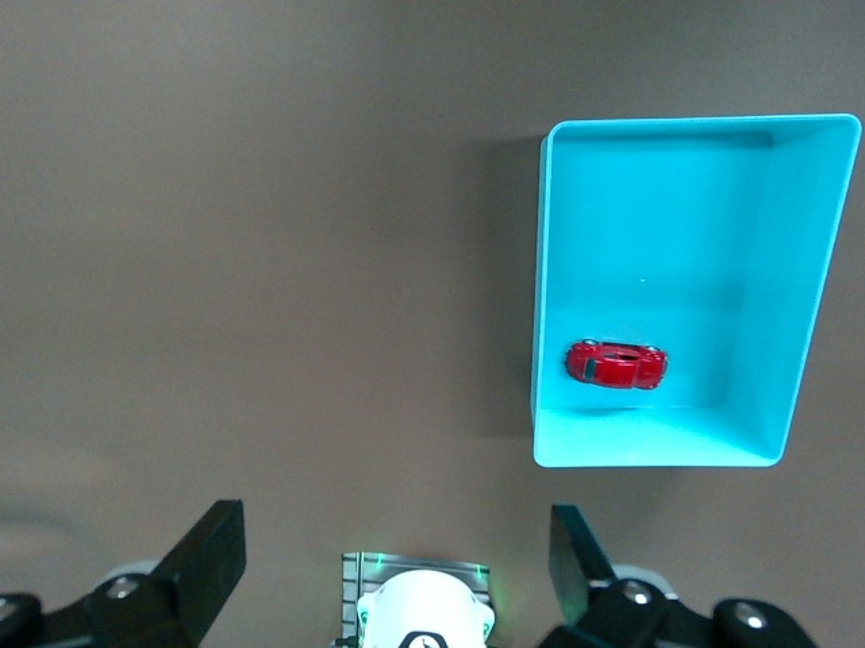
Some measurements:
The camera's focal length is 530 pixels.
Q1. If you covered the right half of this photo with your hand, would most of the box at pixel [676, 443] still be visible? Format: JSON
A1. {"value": "no"}

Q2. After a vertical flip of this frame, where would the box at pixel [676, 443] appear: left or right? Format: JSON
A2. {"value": "right"}

